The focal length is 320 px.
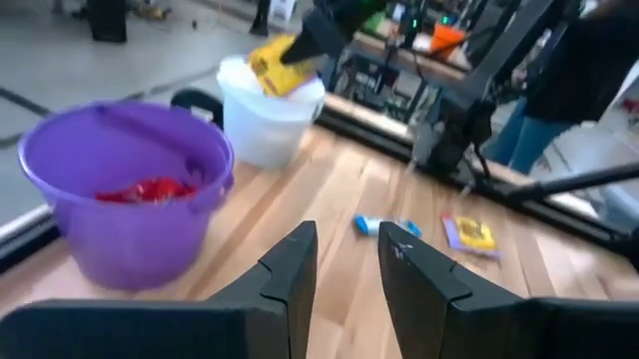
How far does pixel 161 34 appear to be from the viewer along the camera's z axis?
3.251 m

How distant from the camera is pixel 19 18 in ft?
8.657

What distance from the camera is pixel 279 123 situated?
418mm

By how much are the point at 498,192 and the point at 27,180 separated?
177.0 cm

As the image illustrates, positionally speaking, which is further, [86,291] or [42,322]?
[86,291]

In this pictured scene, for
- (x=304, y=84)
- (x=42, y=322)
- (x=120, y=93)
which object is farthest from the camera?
(x=120, y=93)

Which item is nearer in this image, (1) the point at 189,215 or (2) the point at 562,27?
(1) the point at 189,215

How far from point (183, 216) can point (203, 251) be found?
115mm

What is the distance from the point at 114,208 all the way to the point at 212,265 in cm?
13.9

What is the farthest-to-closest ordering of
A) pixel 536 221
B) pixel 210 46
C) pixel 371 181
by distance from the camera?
pixel 210 46
pixel 536 221
pixel 371 181

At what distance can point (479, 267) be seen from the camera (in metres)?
0.437

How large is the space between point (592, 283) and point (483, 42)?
1.497m

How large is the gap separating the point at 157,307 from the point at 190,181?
326 millimetres

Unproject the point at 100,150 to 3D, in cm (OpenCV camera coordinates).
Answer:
(-20.4, -3.0, 29.5)

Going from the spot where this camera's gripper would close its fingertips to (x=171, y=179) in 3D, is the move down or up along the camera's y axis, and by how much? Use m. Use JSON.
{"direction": "up", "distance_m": 0.023}

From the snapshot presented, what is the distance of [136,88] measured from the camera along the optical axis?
7.509 ft

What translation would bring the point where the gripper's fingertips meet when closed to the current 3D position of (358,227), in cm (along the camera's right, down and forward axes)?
(3.9, 4.1, 32.2)

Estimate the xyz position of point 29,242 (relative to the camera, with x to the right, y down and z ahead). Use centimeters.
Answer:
(-24.8, 5.1, 27.2)

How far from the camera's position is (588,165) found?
9.361 ft

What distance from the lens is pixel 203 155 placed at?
324 millimetres

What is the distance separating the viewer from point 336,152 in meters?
0.579

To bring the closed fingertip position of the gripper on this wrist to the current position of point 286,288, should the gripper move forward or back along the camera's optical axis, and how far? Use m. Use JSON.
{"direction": "back", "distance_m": 0.048}

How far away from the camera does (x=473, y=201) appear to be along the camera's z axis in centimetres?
57.8

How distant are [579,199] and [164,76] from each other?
2.761m

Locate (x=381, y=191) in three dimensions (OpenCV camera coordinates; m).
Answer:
(0.096, 0.015, 0.517)

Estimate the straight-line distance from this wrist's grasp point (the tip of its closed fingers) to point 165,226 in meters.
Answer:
0.172

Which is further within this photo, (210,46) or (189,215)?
(210,46)
